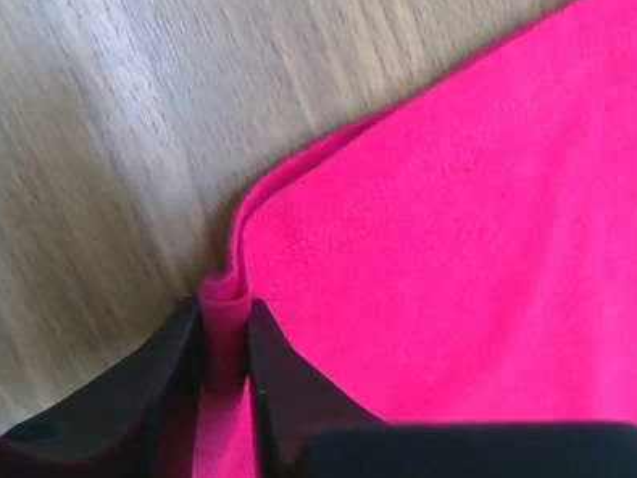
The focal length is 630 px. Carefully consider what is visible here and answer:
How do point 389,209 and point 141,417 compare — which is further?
point 389,209

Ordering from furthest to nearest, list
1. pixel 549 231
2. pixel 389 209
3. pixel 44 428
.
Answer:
pixel 549 231, pixel 389 209, pixel 44 428

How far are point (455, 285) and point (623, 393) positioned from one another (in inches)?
3.15

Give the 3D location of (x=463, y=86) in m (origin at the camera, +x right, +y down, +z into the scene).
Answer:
(0.036, -0.039, 0.165)

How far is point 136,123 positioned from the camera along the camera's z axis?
136 mm

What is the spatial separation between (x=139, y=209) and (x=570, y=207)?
12.3cm

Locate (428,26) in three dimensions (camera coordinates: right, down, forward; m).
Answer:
(0.027, -0.053, 0.161)

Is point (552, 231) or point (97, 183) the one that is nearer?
point (97, 183)

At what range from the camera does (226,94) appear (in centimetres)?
14.3

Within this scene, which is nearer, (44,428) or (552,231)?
(44,428)

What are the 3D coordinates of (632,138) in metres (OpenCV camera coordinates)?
(0.091, -0.030, 0.195)

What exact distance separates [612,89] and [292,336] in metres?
0.115

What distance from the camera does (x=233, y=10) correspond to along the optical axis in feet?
0.459

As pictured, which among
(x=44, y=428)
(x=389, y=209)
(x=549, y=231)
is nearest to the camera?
(x=44, y=428)

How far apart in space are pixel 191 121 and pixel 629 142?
131 mm

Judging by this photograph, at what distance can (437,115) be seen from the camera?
0.163m

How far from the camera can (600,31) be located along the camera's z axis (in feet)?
0.594

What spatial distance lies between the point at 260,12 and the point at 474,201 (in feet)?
0.250

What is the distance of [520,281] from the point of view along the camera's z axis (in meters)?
0.186

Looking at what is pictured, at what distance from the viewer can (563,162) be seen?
186mm

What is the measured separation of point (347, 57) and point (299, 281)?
56 mm

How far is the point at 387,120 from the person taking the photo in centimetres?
15.8

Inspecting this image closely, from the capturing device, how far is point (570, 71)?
0.592ft
